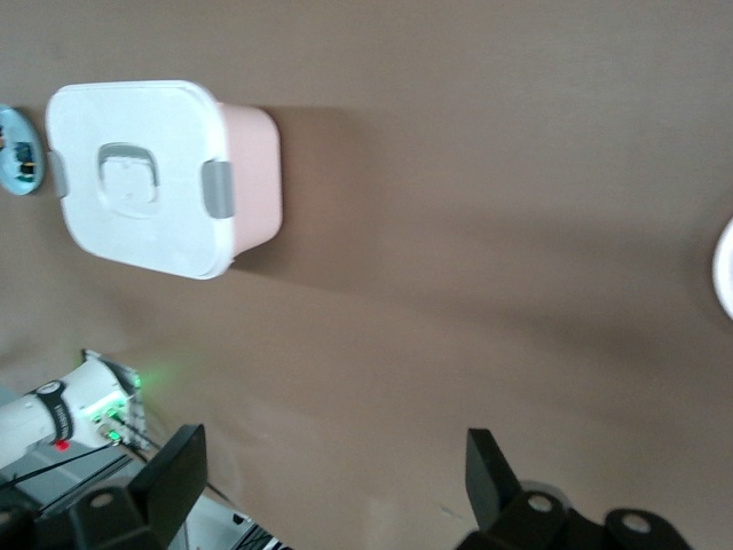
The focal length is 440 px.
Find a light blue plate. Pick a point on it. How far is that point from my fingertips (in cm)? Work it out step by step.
Where the fingertips would meet: at (340, 438), depth ≈ 16.4 cm
Light blue plate: at (21, 151), depth ≈ 91.9 cm
Ahead = object depth - fingertip depth = 91.9 - 16.4 = 75.5 cm
Right of the fingertips ≈ -71.8 cm
Down from the fingertips ≈ -32.2 cm
Total distance = √(ahead² + right² + down²) = √(75.5² + (-71.8)² + (-32.2)²) = 109.1 cm
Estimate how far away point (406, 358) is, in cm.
63.6
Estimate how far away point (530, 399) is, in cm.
56.7
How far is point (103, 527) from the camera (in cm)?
9.7
